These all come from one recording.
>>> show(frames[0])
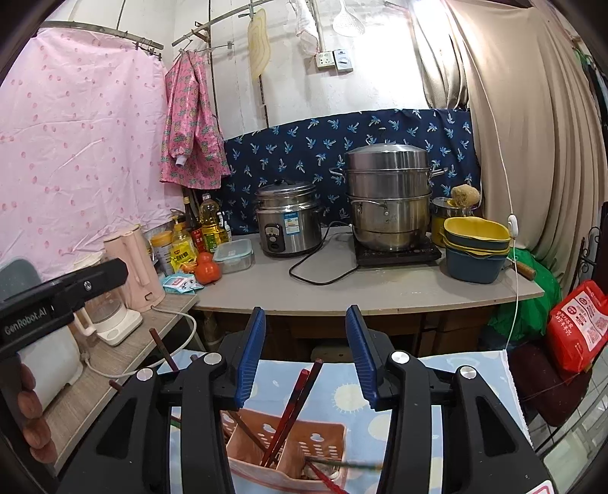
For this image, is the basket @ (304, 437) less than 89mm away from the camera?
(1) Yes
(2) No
(2) No
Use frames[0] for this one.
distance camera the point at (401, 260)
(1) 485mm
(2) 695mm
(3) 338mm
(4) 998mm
(2) 695mm
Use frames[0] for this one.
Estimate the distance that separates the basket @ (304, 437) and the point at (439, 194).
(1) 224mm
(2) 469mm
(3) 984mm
(3) 984mm
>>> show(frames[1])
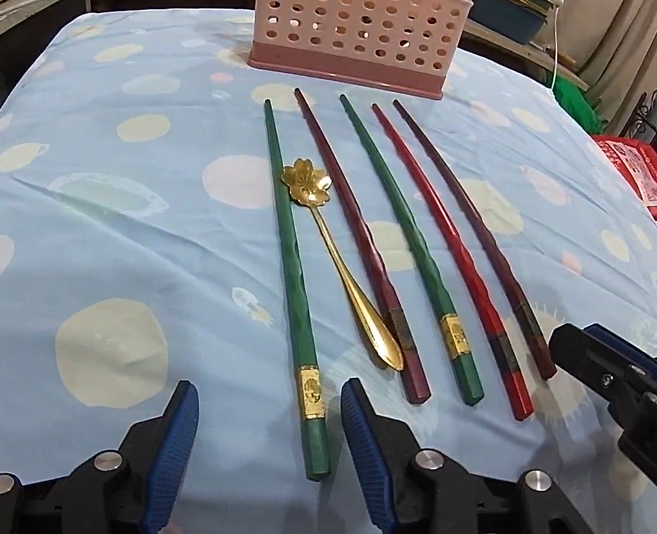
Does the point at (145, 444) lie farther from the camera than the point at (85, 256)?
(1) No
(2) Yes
(1) No
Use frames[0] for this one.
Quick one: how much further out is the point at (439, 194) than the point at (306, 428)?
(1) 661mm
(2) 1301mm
(1) 661mm
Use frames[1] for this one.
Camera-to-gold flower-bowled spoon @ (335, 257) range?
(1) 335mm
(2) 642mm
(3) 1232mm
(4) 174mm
(4) 174mm
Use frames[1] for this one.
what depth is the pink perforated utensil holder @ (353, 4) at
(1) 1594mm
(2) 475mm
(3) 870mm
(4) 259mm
(4) 259mm
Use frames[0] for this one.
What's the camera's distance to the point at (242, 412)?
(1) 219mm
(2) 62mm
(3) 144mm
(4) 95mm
(1) 219mm
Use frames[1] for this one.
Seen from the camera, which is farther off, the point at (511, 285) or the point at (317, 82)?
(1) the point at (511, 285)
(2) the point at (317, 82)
(2) the point at (317, 82)
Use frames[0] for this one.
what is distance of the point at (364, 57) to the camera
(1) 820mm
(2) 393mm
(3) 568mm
(1) 820mm
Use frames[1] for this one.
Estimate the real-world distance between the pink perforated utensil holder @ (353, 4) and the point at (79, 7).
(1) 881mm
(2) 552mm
(2) 552mm
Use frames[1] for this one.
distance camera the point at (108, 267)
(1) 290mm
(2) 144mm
(2) 144mm
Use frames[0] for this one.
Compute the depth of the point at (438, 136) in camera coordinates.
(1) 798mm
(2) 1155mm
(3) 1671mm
(1) 798mm
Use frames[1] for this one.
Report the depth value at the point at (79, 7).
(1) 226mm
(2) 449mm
(2) 449mm
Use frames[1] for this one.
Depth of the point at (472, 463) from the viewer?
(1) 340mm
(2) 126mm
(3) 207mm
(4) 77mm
(2) 126mm
